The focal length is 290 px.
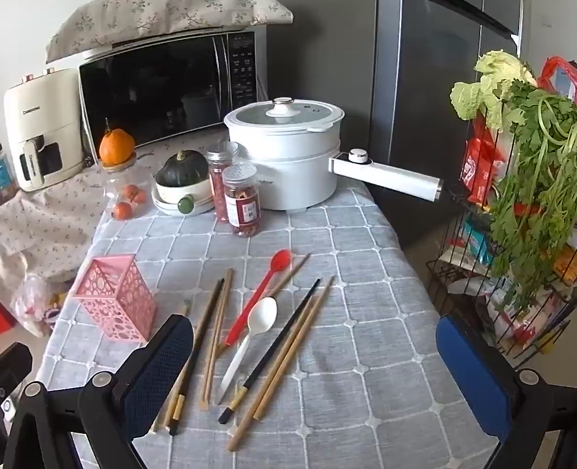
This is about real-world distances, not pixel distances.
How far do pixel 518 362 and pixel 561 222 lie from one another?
30.6cm

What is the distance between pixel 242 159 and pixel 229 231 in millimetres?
132

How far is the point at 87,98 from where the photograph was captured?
0.491 metres

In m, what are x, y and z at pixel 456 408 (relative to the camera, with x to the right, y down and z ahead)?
(0.177, 0.191, 0.237)

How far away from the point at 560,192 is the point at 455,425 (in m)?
0.263

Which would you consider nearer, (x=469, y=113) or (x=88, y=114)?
(x=469, y=113)

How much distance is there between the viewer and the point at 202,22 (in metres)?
0.517

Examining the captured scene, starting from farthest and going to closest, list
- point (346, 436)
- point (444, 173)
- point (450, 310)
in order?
point (444, 173)
point (450, 310)
point (346, 436)

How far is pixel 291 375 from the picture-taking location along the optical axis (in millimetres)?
307

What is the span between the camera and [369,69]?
581 millimetres

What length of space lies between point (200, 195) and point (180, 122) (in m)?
0.257

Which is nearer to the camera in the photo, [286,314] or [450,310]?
[286,314]

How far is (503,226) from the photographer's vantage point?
0.835 feet

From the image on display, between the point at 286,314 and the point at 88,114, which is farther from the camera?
the point at 88,114

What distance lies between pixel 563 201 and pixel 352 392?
30.2 centimetres

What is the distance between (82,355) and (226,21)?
0.714m

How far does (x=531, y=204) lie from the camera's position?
220 mm

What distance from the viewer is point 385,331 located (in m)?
0.345

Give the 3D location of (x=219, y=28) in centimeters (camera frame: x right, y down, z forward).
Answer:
(-17.9, -49.2, 56.4)

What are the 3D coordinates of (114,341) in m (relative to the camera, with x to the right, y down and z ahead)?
(-0.252, 0.150, 0.343)

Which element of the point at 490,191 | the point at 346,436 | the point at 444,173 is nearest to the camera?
the point at 346,436

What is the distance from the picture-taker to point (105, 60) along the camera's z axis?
46.7 cm

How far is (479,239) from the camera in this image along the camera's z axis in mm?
403
